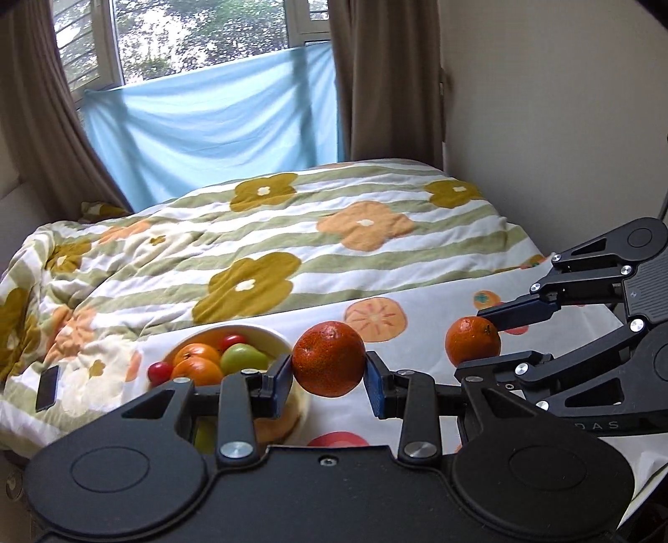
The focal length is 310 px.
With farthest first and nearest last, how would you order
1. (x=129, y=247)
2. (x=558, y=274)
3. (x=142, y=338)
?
(x=129, y=247) → (x=142, y=338) → (x=558, y=274)

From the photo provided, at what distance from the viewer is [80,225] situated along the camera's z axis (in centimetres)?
111.7

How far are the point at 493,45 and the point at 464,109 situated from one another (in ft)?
1.21

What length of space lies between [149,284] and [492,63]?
4.782 feet

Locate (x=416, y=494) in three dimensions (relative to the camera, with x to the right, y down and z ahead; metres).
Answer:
(0.016, 0.037, 0.046)

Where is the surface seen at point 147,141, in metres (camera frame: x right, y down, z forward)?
(-0.918, -0.749, 1.258)

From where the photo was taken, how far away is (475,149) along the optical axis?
116.5cm

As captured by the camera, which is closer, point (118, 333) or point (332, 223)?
point (118, 333)

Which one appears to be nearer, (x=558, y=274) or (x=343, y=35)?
(x=558, y=274)

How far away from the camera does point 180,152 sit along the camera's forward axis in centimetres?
134.9

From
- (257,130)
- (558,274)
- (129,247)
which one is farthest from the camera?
(257,130)

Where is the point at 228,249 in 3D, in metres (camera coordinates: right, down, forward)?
(-0.308, -0.124, 0.924)

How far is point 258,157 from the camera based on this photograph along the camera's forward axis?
1.48 meters

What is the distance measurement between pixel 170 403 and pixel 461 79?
4.965 ft

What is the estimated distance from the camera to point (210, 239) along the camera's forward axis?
980mm

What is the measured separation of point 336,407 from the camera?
321mm

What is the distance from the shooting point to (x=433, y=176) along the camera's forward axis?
119.6cm

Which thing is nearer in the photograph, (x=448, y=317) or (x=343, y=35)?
(x=448, y=317)

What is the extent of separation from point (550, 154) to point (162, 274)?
1318 mm

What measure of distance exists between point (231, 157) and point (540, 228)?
56.77 inches

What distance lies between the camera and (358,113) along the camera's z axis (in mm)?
1293

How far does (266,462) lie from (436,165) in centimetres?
166.3

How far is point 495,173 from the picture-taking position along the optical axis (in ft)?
3.60
